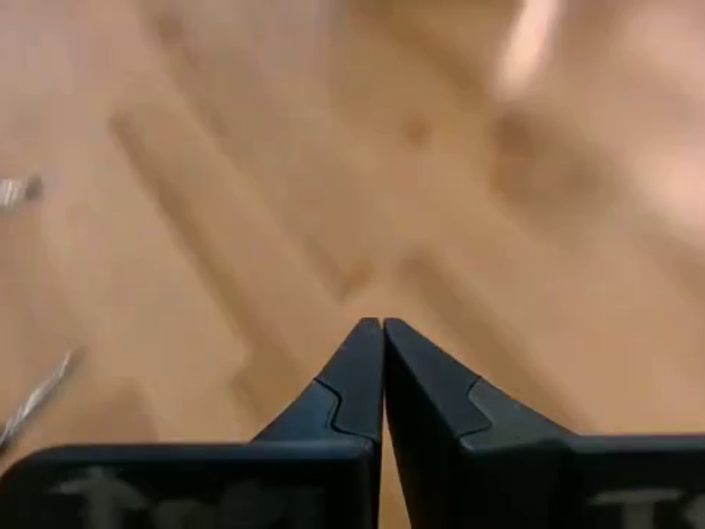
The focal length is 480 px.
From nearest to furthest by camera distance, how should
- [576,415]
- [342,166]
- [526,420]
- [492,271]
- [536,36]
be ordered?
1. [526,420]
2. [576,415]
3. [492,271]
4. [342,166]
5. [536,36]

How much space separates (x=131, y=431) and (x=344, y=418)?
150 millimetres

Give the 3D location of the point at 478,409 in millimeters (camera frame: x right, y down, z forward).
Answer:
(17, 20, 66)

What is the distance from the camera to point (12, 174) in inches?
9.02

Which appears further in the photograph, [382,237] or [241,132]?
[241,132]

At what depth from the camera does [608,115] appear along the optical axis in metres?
0.246

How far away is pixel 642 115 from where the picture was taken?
24.6 centimetres

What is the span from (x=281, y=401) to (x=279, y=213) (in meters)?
0.085

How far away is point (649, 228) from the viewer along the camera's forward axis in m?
0.218

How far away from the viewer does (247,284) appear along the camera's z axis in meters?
0.206

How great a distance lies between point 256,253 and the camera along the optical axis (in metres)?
0.212

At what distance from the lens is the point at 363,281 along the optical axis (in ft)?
0.678

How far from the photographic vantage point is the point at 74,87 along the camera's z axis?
0.830 feet

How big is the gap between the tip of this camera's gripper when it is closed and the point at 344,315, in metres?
0.092

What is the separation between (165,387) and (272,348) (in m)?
0.044

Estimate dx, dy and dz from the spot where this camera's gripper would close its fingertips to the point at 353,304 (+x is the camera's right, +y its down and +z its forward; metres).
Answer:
(-0.008, 0.000, 0.093)

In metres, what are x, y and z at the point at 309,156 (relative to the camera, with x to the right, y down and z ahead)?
(-0.021, -0.053, 0.234)

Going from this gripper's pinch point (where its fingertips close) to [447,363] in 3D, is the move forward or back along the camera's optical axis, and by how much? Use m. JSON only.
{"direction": "back", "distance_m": 0.029}

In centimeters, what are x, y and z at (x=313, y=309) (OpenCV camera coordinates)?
(-1.7, 1.9, 20.1)

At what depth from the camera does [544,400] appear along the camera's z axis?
186mm

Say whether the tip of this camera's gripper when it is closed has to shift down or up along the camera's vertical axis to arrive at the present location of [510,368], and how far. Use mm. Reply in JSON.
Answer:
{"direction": "down", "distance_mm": 24}

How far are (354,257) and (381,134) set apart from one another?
7.0cm

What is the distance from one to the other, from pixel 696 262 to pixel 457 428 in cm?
20.5

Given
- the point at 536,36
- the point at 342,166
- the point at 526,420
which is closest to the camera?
the point at 526,420

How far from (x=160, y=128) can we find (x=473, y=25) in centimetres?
18.4

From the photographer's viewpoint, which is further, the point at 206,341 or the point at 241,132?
the point at 241,132

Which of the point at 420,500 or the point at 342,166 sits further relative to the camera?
the point at 342,166
